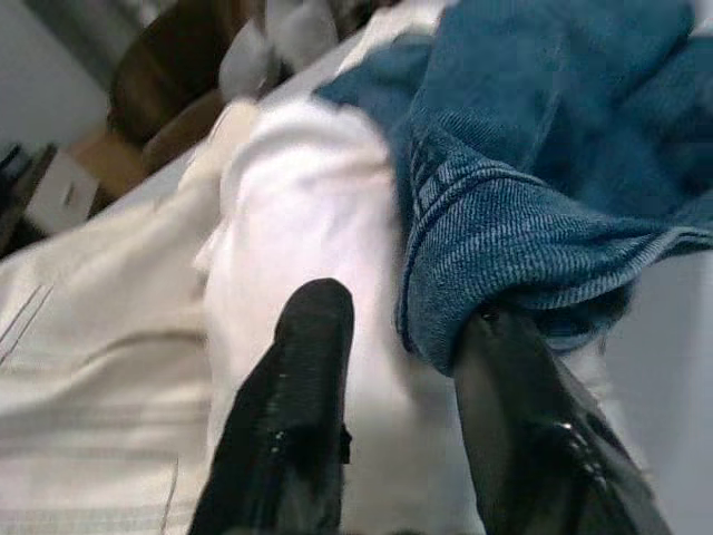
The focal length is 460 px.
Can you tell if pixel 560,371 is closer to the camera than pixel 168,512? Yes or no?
Yes.

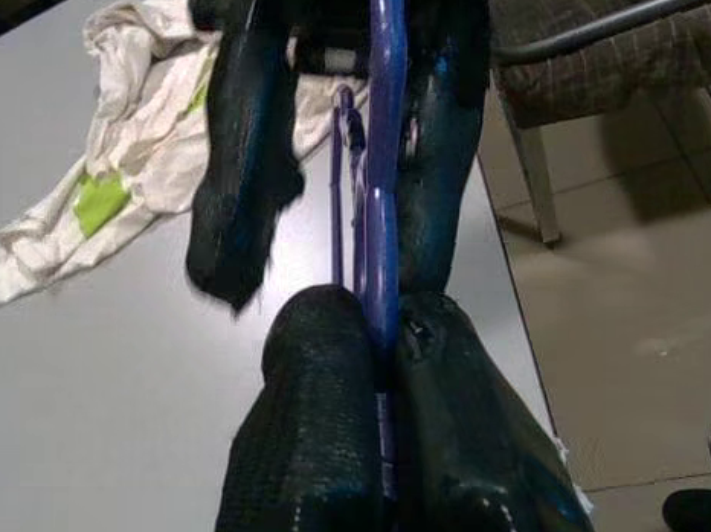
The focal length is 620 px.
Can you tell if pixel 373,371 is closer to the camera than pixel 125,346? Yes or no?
Yes.

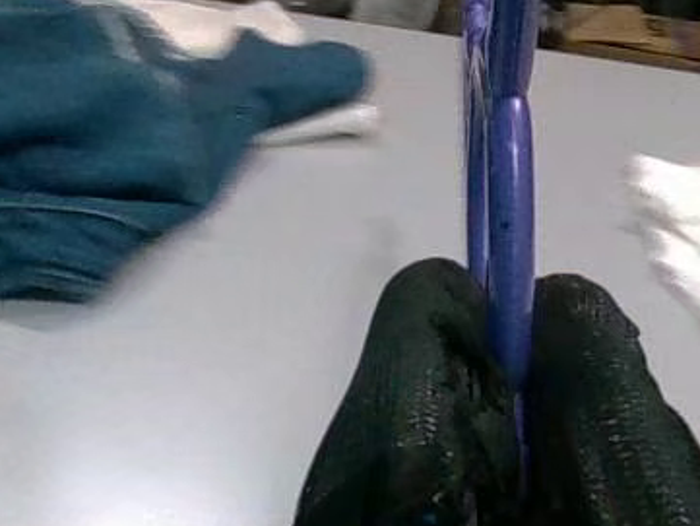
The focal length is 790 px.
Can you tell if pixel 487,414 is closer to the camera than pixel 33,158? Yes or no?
Yes.

